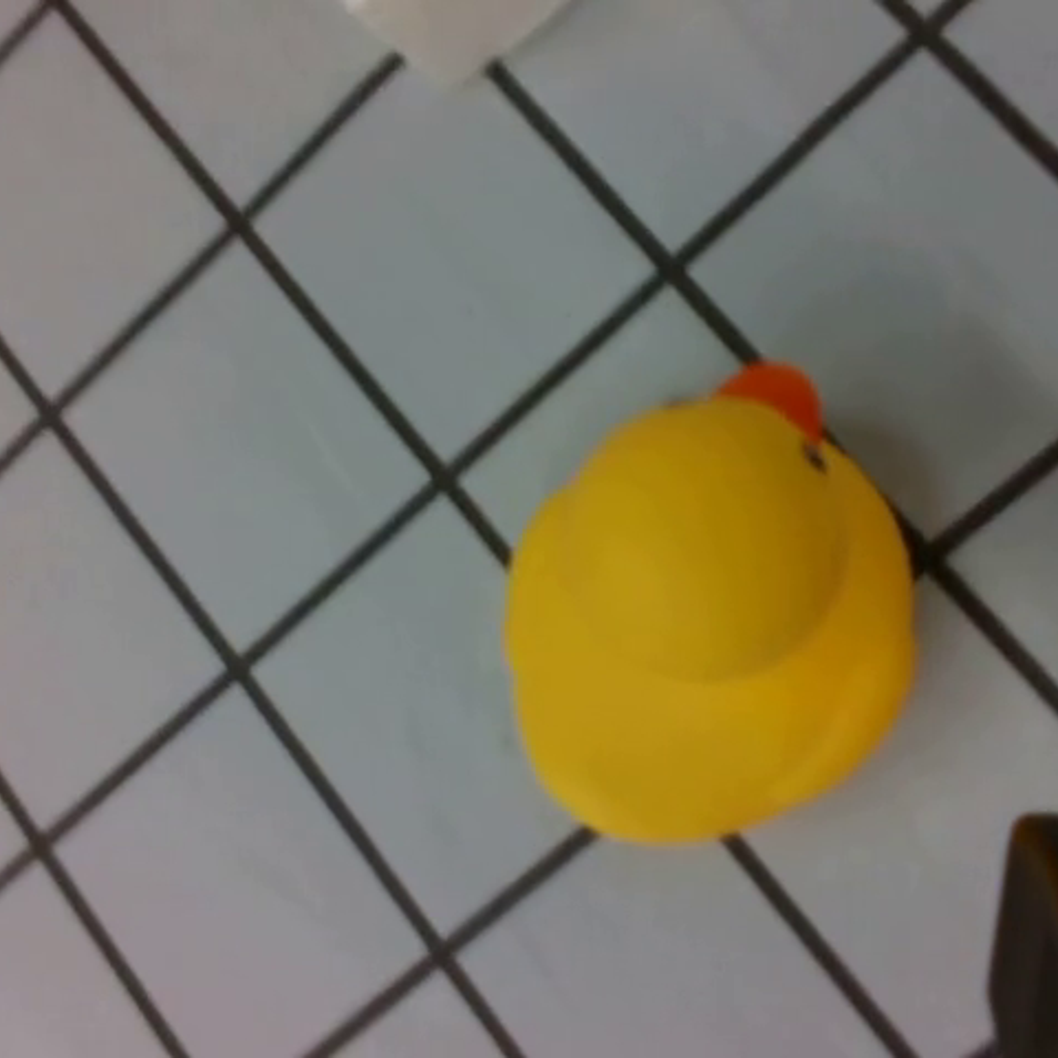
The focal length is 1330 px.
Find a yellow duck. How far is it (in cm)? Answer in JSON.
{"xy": [710, 640], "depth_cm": 13.0}
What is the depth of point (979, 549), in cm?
16.0
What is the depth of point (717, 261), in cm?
17.4
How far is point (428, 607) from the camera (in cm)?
18.5
